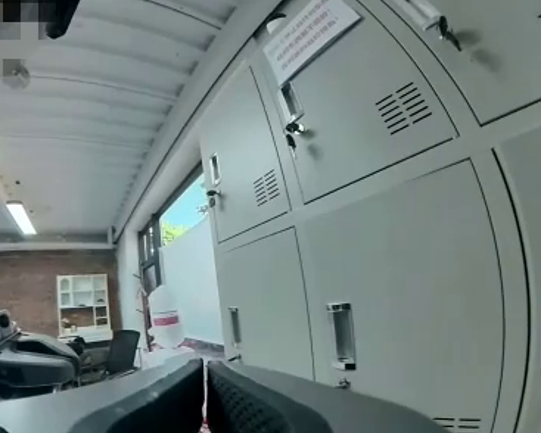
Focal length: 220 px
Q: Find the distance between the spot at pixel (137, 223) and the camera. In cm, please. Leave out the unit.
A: 328.7
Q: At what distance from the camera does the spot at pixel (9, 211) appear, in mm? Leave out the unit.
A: 1685
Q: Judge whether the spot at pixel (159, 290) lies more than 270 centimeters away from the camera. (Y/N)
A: N
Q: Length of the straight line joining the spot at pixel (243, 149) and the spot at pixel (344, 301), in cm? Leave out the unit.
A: 42.3
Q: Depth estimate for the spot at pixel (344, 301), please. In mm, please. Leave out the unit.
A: 357
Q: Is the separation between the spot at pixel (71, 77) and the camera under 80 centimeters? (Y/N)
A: N
